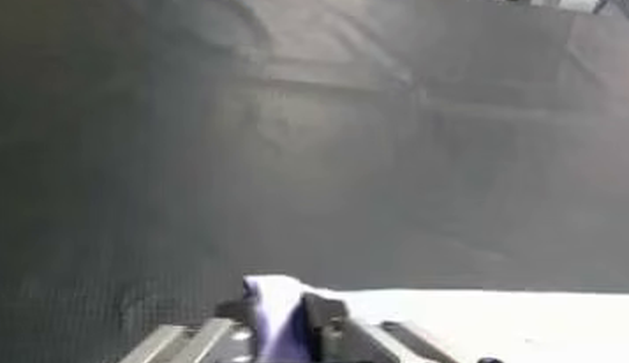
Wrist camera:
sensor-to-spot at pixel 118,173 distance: 278 millimetres
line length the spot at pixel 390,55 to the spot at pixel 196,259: 247 millimetres
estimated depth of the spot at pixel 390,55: 432 millimetres
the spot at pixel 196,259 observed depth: 249 millimetres
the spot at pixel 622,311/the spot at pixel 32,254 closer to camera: The spot at pixel 32,254
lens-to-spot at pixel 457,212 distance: 313 millimetres
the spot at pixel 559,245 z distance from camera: 310 millimetres
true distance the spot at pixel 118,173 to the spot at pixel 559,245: 227 millimetres
